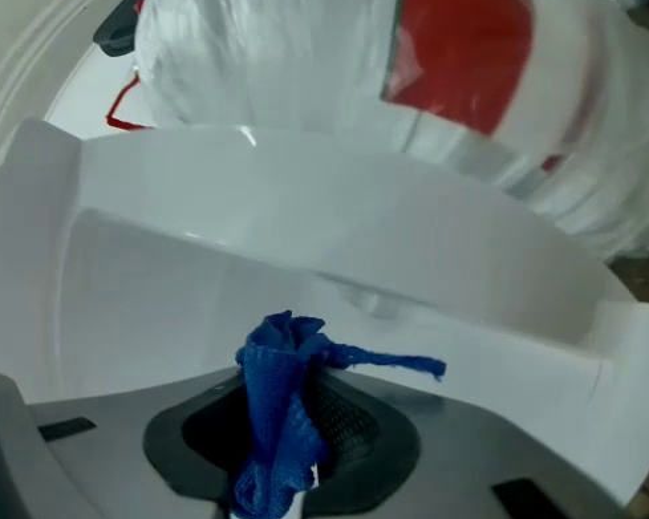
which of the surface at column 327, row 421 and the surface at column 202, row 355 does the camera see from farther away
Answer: surface at column 202, row 355
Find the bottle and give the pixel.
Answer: No bottle in view
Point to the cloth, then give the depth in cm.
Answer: column 276, row 414, 7.1 centimetres
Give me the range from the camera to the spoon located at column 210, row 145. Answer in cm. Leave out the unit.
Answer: Not in this picture
